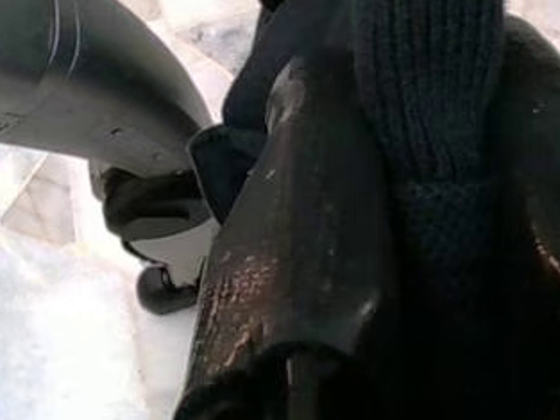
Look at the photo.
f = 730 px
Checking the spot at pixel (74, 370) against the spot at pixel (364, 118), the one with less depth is the spot at pixel (364, 118).
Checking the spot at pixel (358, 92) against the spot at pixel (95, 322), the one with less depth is the spot at pixel (358, 92).
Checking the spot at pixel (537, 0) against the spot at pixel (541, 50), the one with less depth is the spot at pixel (541, 50).
